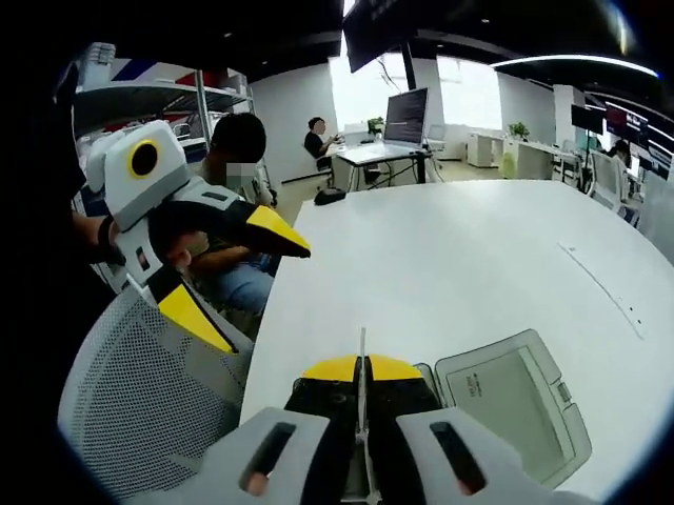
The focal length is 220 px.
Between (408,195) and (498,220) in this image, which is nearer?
(498,220)

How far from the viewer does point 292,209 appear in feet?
10.00

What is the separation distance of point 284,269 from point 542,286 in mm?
446

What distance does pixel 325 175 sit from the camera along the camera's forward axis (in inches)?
174.83

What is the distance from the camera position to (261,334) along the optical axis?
0.27 meters

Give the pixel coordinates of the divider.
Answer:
(362, 370)

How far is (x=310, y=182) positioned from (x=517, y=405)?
4.61 metres

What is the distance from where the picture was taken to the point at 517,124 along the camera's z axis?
2.74m

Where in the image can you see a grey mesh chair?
(126, 384)

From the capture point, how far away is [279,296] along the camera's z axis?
1.101 ft

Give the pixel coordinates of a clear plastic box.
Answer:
(513, 402)

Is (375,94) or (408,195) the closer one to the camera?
(408,195)

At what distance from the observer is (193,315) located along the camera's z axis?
0.285ft

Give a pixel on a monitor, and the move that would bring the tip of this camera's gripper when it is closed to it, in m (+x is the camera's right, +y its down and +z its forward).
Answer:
(405, 116), offset (0.193, -0.616, 0.615)

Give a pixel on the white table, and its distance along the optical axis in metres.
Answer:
[453, 258], 0.352 metres

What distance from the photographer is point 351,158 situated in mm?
753

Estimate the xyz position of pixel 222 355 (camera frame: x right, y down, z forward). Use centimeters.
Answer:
(-16.2, 12.0, 22.0)

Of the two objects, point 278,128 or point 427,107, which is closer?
point 427,107

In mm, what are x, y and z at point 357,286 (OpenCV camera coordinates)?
(5, 44, 331)

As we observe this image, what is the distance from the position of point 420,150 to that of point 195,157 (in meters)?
2.04

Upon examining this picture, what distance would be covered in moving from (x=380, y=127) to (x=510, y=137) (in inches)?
105.04

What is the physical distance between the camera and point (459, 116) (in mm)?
3682
